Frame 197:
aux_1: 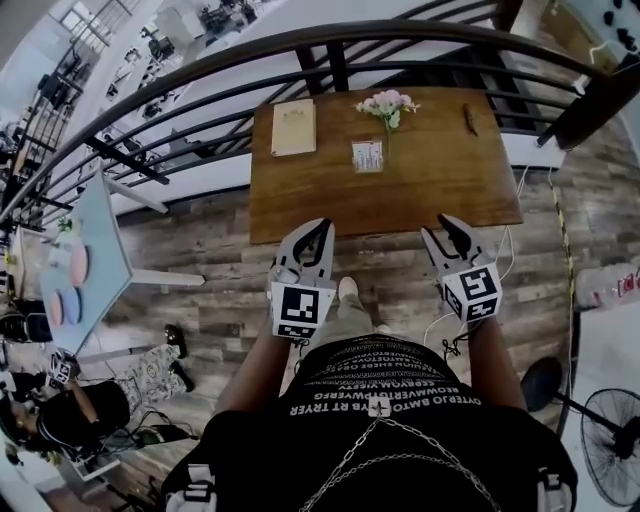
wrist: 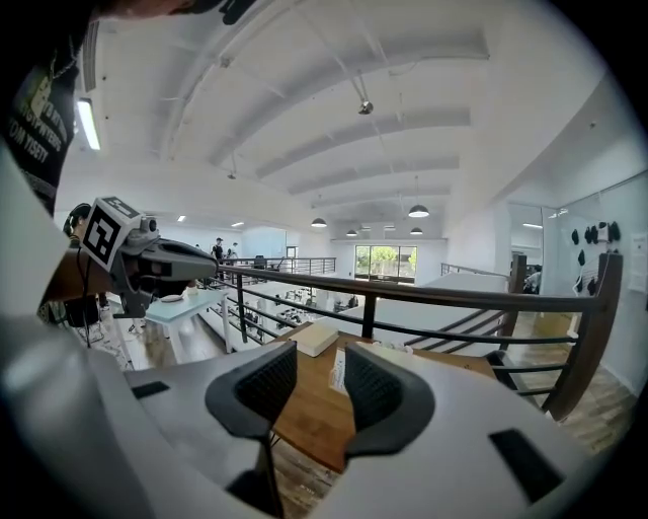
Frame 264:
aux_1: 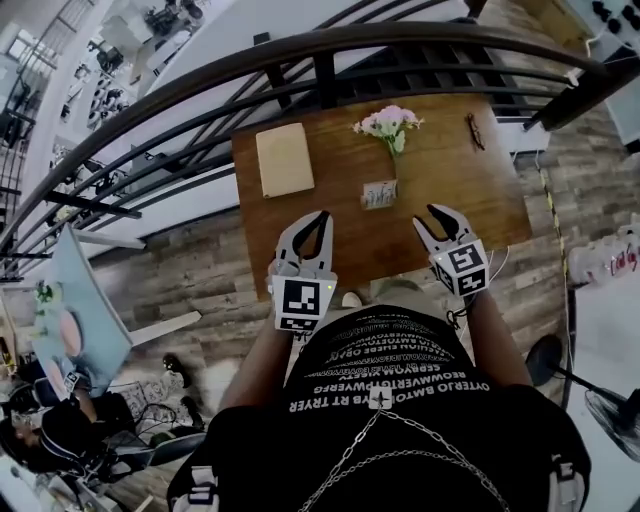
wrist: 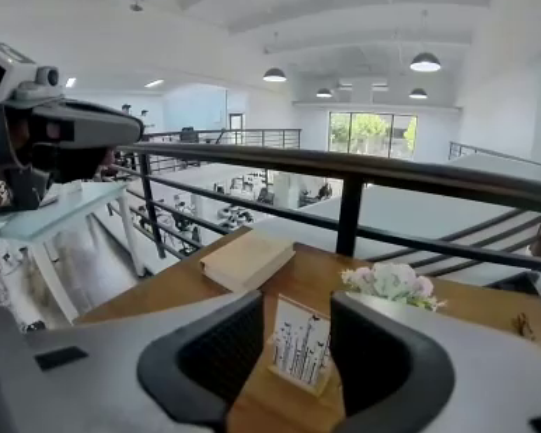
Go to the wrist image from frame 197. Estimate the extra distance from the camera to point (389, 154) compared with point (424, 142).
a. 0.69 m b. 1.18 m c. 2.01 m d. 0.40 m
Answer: a. 0.69 m
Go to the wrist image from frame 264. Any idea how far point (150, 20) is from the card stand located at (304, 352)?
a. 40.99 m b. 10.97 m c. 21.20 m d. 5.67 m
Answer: d. 5.67 m
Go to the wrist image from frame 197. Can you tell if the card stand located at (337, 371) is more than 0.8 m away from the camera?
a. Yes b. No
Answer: b. No
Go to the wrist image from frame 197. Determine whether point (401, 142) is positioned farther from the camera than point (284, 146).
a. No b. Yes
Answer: a. No
